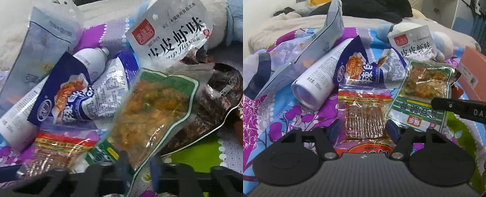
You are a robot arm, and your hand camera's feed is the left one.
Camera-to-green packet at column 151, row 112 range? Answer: 18.0 centimetres
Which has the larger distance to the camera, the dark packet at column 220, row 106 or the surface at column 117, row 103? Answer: The surface at column 117, row 103
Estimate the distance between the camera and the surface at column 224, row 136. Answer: 16.8 centimetres
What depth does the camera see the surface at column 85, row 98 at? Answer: 25.2 centimetres
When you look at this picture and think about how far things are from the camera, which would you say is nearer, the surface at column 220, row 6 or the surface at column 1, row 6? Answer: The surface at column 220, row 6
